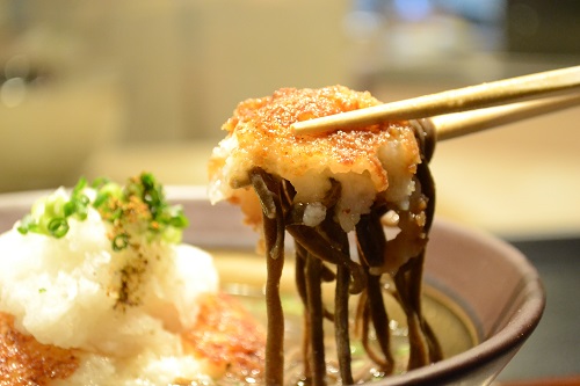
Question: Depth comparison between the fried tempura piece located at x=316, y=153 and the spot at pixel x=1, y=282: which is farther?
(A) the spot at pixel x=1, y=282
(B) the fried tempura piece located at x=316, y=153
Answer: A

Question: How much is the distance from the spot at pixel x=43, y=283 to the fried tempura piece located at x=316, y=153?
(A) 8.9 cm
(B) 35.5 cm
(C) 14.1 cm
(D) 22.4 cm
Answer: A

Question: Need depth of the spot at pixel x=43, y=283 from the camera.
(A) 18.6 cm
(B) 30.0 cm
(C) 11.5 cm
Answer: B

Question: how far away is the spot at pixel x=325, y=157 from the camera in this shot
(A) 26.2 cm
(B) 14.3 cm
Answer: A

Question: Report the depth value at the spot at pixel x=411, y=274.
(A) 60.0 cm
(B) 29.6 cm
(C) 14.6 cm
(D) 121.7 cm
Answer: B

Question: Tell me how far it is between the spot at pixel x=325, y=157 and the spot at pixel x=411, y=274.
(A) 0.8 cm
(B) 2.8 cm
(C) 5.1 cm
(D) 1.5 cm
Answer: C

